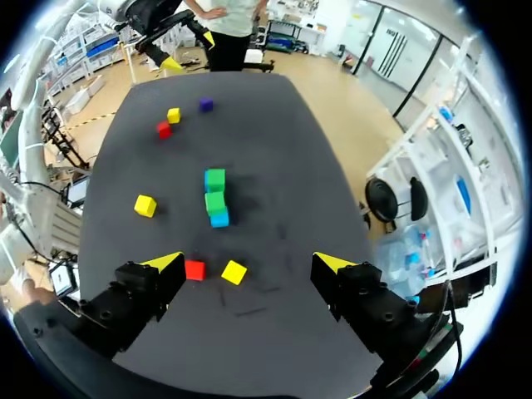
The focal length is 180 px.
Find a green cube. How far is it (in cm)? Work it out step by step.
Pixel: (214, 201)
Endpoints: (213, 193), (217, 214)
Apparent size = √((217 - 213)² + (214 - 193)²) = 21 px
Actual size ≈ 3.5 cm
Depth = focal length · actual size / apparent size = 180 · 3.5 / 21 = 30.0 cm
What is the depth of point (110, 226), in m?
0.28
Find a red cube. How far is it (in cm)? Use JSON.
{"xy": [194, 268], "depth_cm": 25.2}
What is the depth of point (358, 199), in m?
1.32
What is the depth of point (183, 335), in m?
0.21
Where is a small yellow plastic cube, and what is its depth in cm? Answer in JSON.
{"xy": [174, 112], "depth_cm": 40.5}
